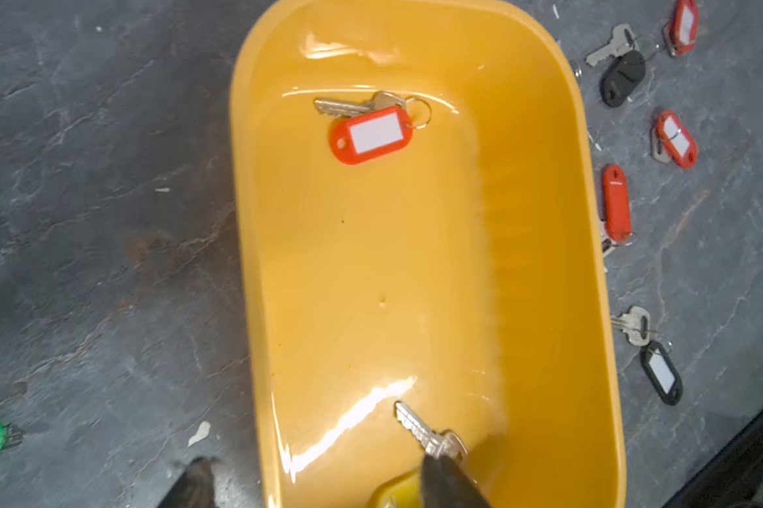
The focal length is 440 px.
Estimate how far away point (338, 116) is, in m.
0.228
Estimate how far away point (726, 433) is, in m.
0.327
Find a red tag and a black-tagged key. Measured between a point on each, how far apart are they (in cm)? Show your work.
Red tag: at (612, 176), depth ~ 29.9 cm
Black-tagged key: at (625, 73), depth ~ 30.9 cm
Offset in the image plane ~ 7.2 cm
Depth offset = 30.9 - 29.9 = 1.0 cm
Total distance = sqrt(offset in the image plane**2 + depth offset**2) = sqrt(7.2**2 + 1.0**2) = 7.3 cm
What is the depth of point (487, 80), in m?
0.226
